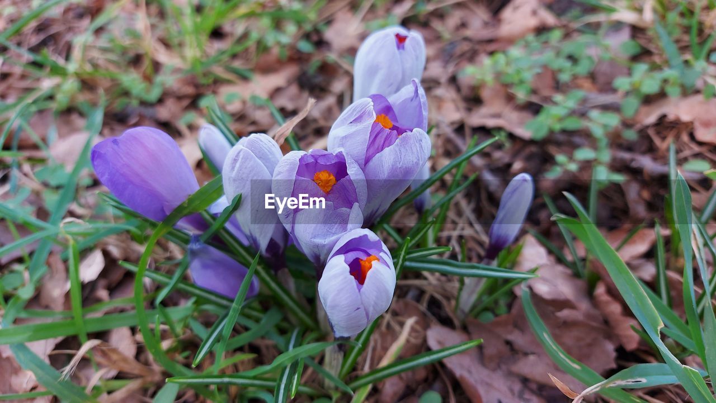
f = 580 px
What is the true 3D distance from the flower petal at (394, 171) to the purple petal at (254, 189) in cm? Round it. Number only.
4
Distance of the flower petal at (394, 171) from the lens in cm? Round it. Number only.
18
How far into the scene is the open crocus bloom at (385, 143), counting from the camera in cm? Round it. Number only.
18
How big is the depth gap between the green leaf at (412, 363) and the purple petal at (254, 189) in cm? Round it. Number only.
3
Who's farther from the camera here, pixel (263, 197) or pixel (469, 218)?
pixel (469, 218)
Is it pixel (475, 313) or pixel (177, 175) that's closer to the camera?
pixel (177, 175)
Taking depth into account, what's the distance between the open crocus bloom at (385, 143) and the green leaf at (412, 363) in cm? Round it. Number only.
9
